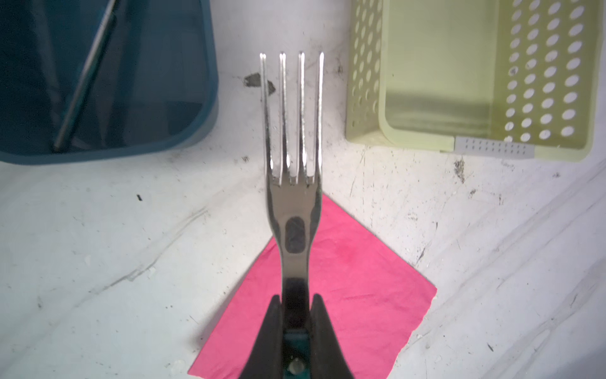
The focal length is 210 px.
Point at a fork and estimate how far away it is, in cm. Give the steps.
Pixel: (293, 192)
Endpoints: (266, 191), (321, 190)
Size in the image = sqrt((321 - 266)**2 + (191 - 190)**2) = 55 px
Physical size ~ 2.4 cm
Distance from the camera = focal length * physical size / size in the image = 210 * 2.4 / 55 = 9.2 cm
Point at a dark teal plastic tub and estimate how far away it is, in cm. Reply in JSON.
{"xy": [148, 108], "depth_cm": 20.0}
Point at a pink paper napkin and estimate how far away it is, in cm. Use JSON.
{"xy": [377, 295], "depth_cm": 24.4}
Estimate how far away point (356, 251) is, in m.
0.238
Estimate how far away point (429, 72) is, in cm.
24.9
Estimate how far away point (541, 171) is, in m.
0.285
